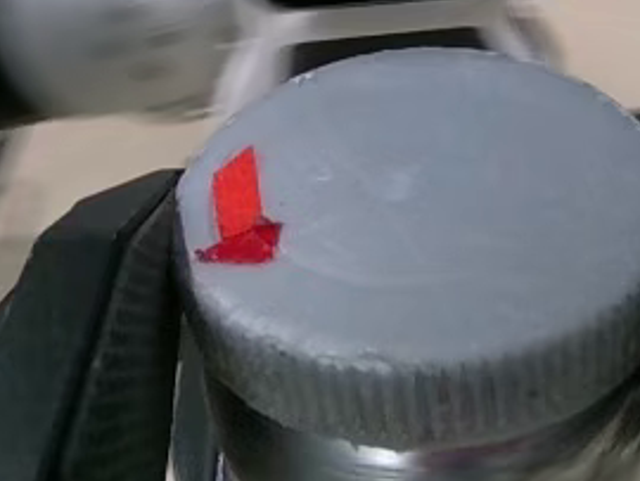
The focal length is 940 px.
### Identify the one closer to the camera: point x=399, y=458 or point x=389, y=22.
point x=399, y=458

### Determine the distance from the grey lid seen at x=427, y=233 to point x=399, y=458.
1.9 centimetres

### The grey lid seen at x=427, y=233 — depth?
8.3 centimetres

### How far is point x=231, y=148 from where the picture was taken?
9.6 centimetres

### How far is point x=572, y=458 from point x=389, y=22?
9.1 centimetres

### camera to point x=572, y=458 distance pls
8.1 centimetres

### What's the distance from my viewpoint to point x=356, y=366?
7.4 centimetres

